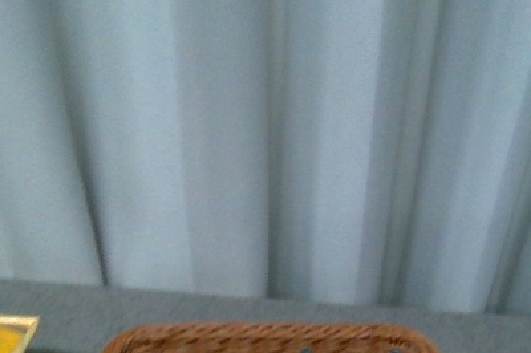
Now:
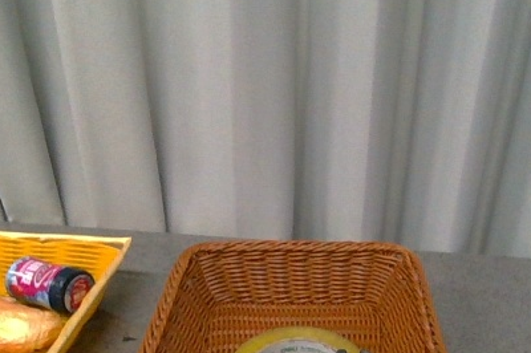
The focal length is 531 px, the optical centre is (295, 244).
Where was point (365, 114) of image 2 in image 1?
[363, 140]
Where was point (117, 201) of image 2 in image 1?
[37, 247]
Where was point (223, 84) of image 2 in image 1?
[168, 99]
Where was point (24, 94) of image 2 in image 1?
out of view
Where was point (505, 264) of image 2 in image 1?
out of view
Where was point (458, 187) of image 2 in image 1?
[482, 232]
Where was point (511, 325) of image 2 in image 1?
out of view
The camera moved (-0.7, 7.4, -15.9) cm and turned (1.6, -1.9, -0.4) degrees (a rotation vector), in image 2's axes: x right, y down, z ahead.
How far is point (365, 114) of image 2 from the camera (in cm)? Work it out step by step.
Same point in image 1: (363, 140)
Lens distortion: small
With the camera's turn undone = (363, 140) rotated by (-1.6, 1.9, 0.4) degrees = (381, 155)
Shift in y = 155 - 114 = 41 px
Pixels from centre = 155 - 244 = -89 px
Depth = (focal length · move down - pixels from centre · move ahead) / shift = (531 · 7.4 - (-89) · (-15.9)) / 41 = (3929.4 - 1415.1) / 41 = 2514.3 / 41 = 61.3 cm
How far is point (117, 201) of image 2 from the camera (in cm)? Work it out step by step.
Same point in image 1: (37, 247)
Lens distortion: small
With the camera's turn undone = (37, 247) rotated by (-1.6, 1.9, 0.4) degrees = (58, 260)
Shift in x = 58 - 117 = -59 px
Pixels from centre = 58 - 295 = -237 px
Depth = (focal length · move right - pixels from centre · move ahead) / shift = (531 · (-0.7) - (-237) · (-15.9)) / (-59) = (-371.7 - 3768.3) / (-59) = -4140 / (-59) = 70.2 cm
